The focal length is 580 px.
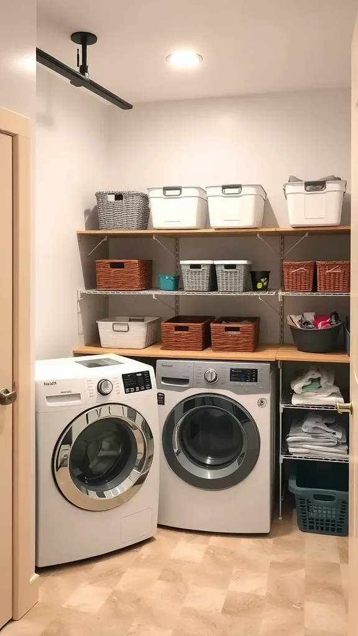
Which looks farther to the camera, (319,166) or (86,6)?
(319,166)

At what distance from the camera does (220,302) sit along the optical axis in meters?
3.75

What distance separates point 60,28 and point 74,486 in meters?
2.12

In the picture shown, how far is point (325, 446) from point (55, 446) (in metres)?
1.46

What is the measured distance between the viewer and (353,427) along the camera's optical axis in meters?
1.66

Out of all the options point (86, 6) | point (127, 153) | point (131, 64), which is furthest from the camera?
point (127, 153)

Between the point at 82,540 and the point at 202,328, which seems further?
the point at 202,328

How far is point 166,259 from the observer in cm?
383

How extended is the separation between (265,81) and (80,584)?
112 inches

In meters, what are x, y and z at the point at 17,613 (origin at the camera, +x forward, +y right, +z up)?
(2.36, -0.66, -1.20)

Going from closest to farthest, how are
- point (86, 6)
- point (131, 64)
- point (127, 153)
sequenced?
point (86, 6)
point (131, 64)
point (127, 153)

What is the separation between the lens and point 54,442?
8.79 feet

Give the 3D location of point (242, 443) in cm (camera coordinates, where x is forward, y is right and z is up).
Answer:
(318, 35, -69)

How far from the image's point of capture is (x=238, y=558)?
2908 millimetres

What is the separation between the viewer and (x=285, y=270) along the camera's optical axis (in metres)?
3.23

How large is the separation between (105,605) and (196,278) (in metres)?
1.75

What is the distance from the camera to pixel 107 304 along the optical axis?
13.1 feet

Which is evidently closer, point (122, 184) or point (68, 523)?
point (68, 523)

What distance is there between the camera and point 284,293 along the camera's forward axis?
322 cm

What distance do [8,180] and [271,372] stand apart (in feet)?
5.64

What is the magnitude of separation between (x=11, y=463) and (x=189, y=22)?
80.3 inches

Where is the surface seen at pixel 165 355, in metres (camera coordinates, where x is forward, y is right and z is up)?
(3.28, -0.08, -0.21)

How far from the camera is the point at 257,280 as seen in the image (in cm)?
338
